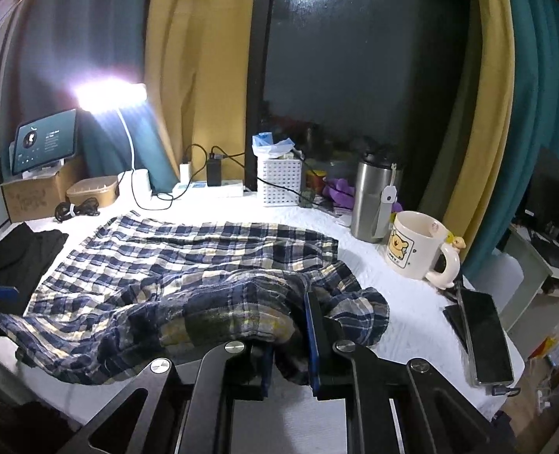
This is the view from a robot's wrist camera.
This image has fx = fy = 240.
Q1. At what distance from the camera does the white basket at (281, 180) appear, in m? Leave out the unit.
A1. 0.542

Q2. At what distance from the camera does the cartoon mug at (419, 246) appear, in m? Leave out the unit.
A2. 0.323

Q3. At what distance from the camera does the bright lamp at (112, 94) appear, in m? Leave out the unit.
A3. 0.349

Q4. At what distance from the camera does the pants at (182, 254) appear, in m? Leave out the unit.
A4. 0.377

Q5. At what distance from the camera does the steel tumbler at (372, 199) appear, in m? Leave out the unit.
A5. 0.401

